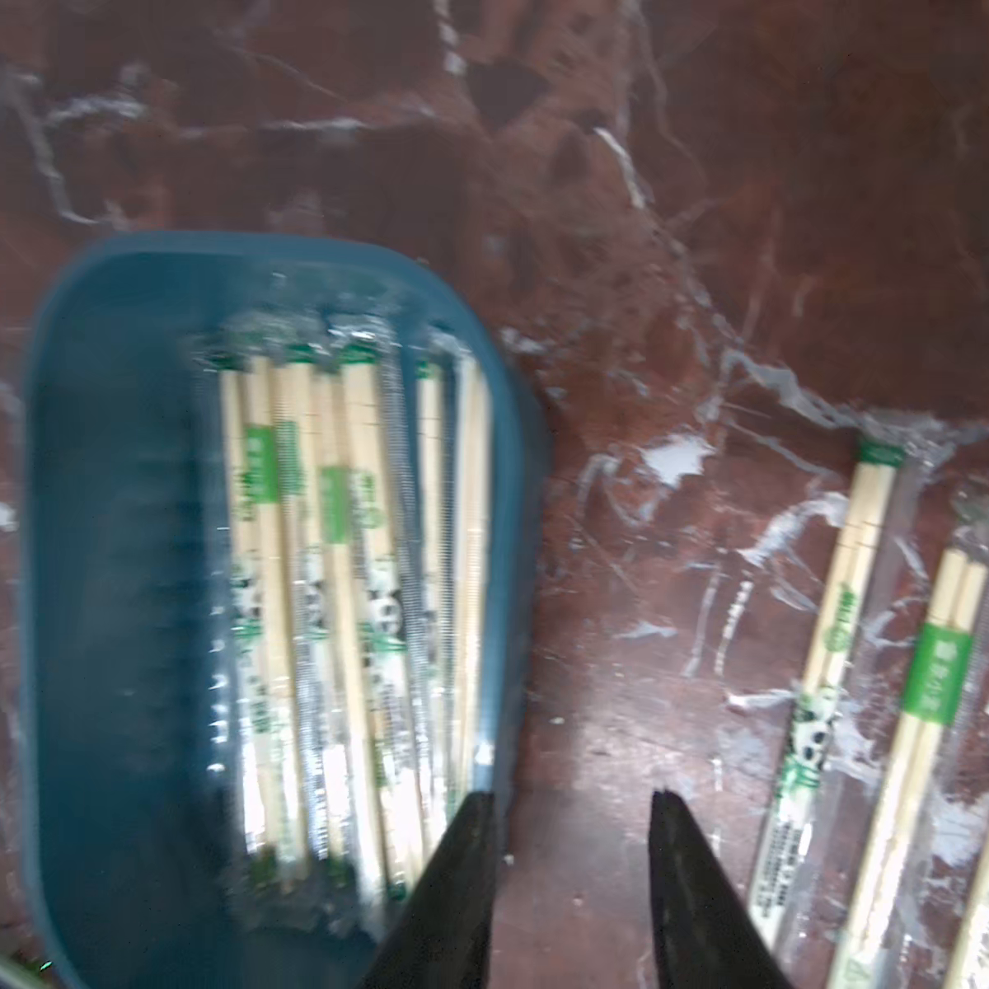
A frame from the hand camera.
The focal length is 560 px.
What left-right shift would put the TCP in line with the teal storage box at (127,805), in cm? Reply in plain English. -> Relative to the jaws, the side-to-side position of the teal storage box at (127,805) is 17.0 centimetres to the left.
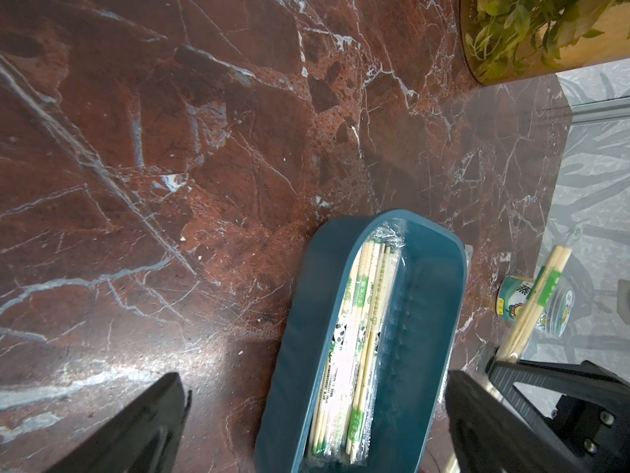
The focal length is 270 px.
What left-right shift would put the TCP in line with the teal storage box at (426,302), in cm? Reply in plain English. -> Relative to the jaws, the side-to-side position of the teal storage box at (426,302) is 11.8 centimetres to the right.
